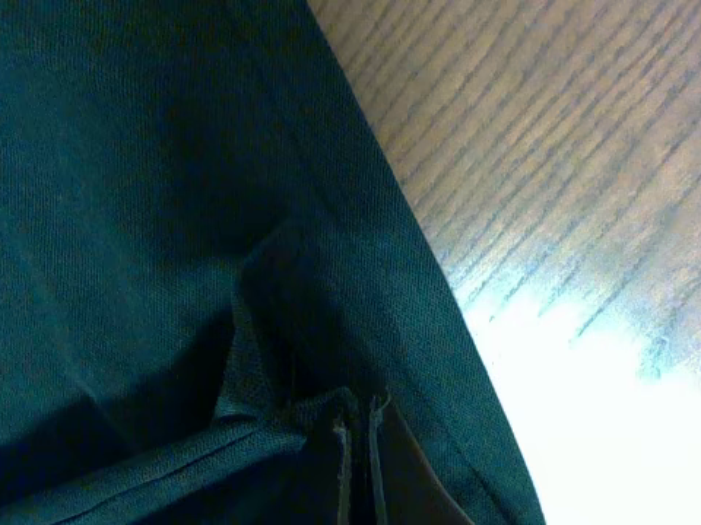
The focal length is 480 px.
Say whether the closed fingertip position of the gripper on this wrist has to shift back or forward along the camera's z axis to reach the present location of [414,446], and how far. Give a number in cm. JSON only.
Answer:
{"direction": "back", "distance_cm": 2.0}

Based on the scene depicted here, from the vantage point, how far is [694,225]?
0.125 m

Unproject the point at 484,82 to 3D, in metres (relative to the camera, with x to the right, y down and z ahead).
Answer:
(0.034, -0.046, 0.120)

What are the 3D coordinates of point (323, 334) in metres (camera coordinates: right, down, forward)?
(-0.008, 0.021, 0.138)

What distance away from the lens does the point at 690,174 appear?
0.122 meters

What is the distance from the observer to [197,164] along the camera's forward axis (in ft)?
0.427

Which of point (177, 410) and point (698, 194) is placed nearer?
point (698, 194)

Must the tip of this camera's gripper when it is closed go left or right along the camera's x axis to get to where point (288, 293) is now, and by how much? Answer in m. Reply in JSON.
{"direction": "left", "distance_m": 0.019}

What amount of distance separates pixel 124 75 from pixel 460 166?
0.092m

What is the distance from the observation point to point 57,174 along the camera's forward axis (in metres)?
0.132

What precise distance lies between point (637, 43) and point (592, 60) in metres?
0.011

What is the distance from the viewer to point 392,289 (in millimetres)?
134

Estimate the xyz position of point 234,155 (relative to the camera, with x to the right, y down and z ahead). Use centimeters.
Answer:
(-3.2, -2.9, 12.9)

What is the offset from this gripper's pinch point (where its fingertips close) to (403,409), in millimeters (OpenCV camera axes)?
(15, 9, 46)

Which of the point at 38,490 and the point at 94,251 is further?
the point at 38,490

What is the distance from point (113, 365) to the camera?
0.475ft

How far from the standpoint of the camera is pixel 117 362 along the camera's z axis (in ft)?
0.473

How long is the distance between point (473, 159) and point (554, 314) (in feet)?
0.162

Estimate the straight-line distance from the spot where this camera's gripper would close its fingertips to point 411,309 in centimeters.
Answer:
4.8

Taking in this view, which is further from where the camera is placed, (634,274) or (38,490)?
(38,490)

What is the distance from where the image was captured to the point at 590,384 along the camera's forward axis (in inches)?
5.39

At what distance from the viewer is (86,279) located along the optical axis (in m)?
0.139

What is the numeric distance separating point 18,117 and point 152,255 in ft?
0.169

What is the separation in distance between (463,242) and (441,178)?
0.019m

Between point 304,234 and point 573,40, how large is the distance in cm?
8.5
